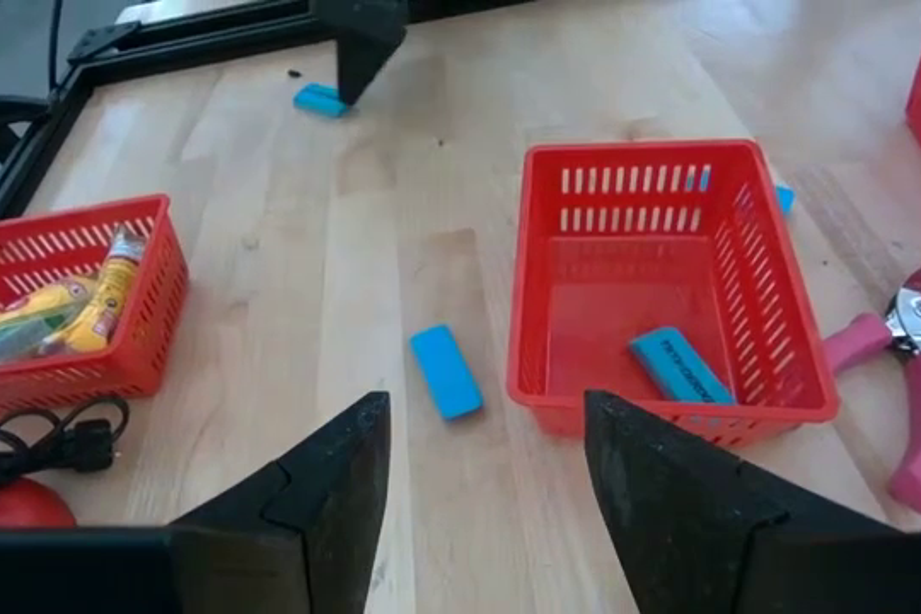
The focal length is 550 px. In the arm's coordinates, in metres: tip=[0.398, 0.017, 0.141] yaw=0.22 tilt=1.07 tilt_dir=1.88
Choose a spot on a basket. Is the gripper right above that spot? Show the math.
Basket: pixel (657, 248)
Where the gripper would land: (518, 597)
Offset right in the image ≈ 0.095 m
Offset up in the image ≈ 0.174 m
Image right, in the arm's axes = (cos(yaw), sin(yaw)) = (cos(0.22), sin(0.22)) = (0.976, 0.218)
Image up, in the arm's axes = (-sin(yaw), cos(yaw)) = (-0.218, 0.976)
Move = offset right * image right + offset up * image up = 0.095 * (0.976, 0.218) + 0.174 * (-0.218, 0.976) = (0.055, 0.191) m
New position = tip + move = (0.398, 0.017) + (0.055, 0.191) = (0.453, 0.208) m
Length of the move = sqrt(0.055^2 + 0.191^2) = 0.199 m
Lined up (within 0.02 m)? 0.199 >= 0.02, so no
